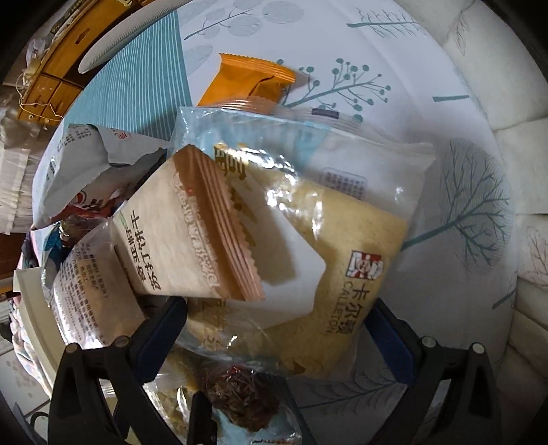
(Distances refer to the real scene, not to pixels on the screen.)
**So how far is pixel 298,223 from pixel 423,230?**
7.7 centimeters

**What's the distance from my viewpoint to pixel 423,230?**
9.7 centimeters

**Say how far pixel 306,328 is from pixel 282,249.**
3.8 centimeters

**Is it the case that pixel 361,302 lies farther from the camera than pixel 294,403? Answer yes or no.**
no

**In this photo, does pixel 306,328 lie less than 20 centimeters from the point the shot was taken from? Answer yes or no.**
yes

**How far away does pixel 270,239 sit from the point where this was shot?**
8.0 centimeters

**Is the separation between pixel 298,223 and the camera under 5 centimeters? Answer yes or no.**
no

